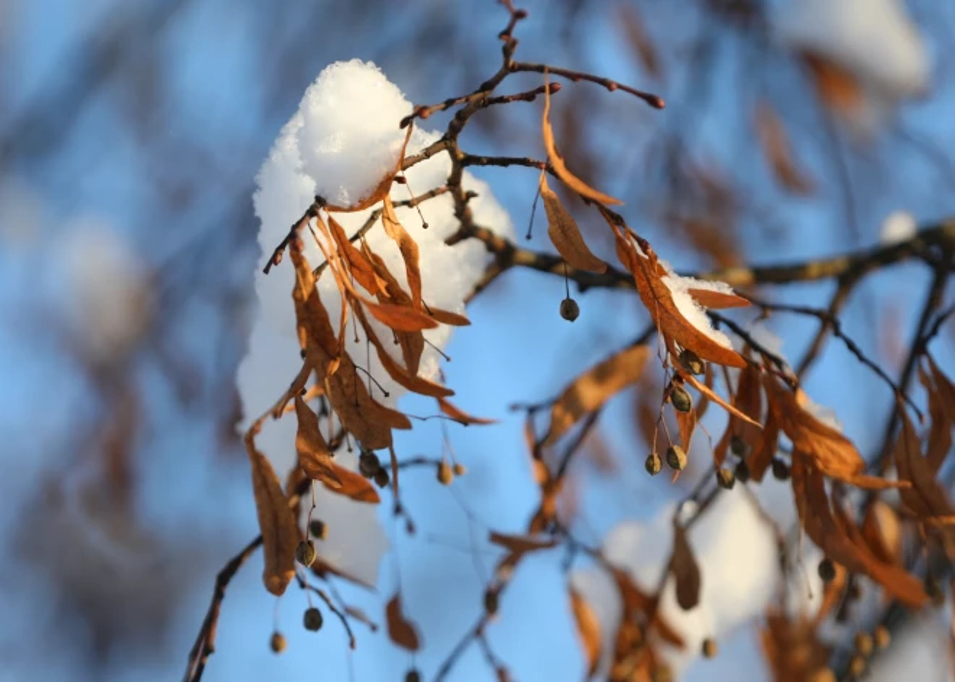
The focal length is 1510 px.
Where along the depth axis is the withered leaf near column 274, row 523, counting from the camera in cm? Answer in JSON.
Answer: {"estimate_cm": 55.8}
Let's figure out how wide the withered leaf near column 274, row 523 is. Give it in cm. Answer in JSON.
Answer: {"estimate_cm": 1.3}
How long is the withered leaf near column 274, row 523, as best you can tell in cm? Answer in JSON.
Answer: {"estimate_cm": 5.8}
